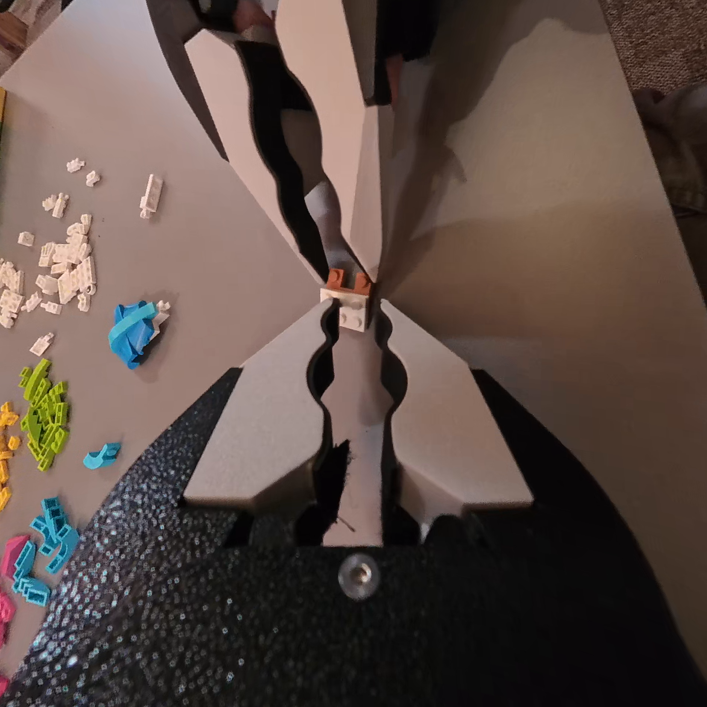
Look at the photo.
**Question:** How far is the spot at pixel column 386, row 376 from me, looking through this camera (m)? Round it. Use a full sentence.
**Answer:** The spot at pixel column 386, row 376 sits 0.11m from the camera.

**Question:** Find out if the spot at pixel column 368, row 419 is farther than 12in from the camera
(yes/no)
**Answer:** no

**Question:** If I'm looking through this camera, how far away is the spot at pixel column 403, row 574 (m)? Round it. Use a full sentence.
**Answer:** The camera sees the spot at pixel column 403, row 574 at a depth of 0.05m.

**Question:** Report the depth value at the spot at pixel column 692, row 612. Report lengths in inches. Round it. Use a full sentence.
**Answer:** Measured from the camera, the spot at pixel column 692, row 612 is 4in away.

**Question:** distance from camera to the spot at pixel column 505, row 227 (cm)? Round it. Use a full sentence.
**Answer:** Relative to the camera, the spot at pixel column 505, row 227 sits at a depth of 13cm.

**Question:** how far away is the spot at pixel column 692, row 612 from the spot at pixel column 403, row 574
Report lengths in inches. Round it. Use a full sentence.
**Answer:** The spot at pixel column 692, row 612 lies at a distance from the spot at pixel column 403, row 574 of about 4in.

